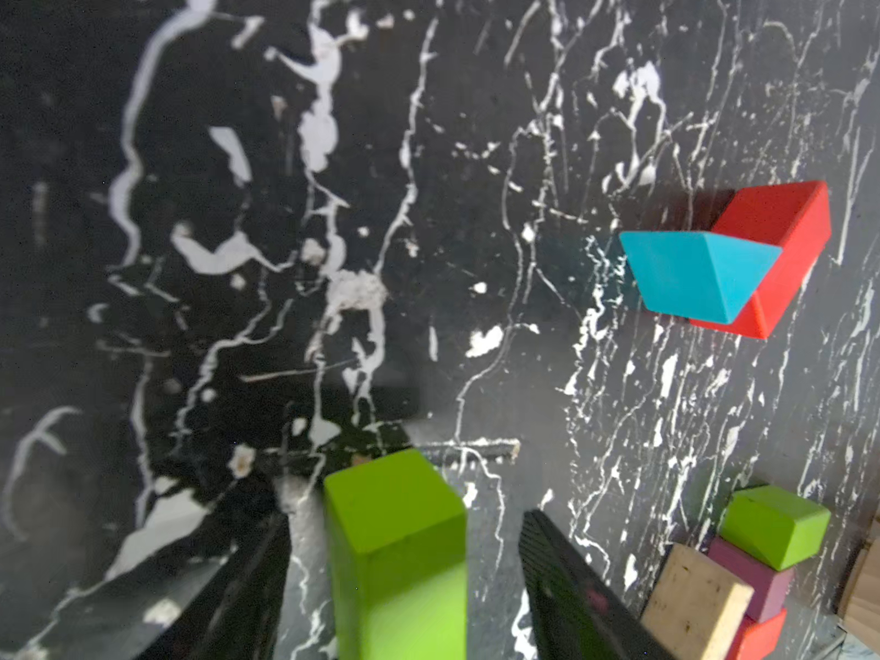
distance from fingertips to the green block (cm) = 1.6
